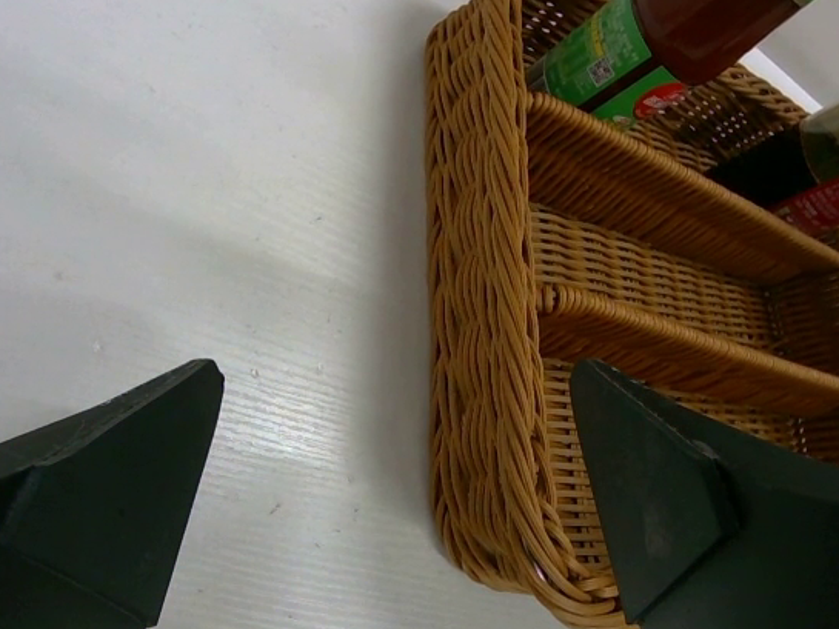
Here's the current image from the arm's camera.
To be level with the wicker tray at (582, 243), the gripper must still advance 14 cm.
Horizontally, the wicker tray at (582, 243) is offset from the gripper to the right.
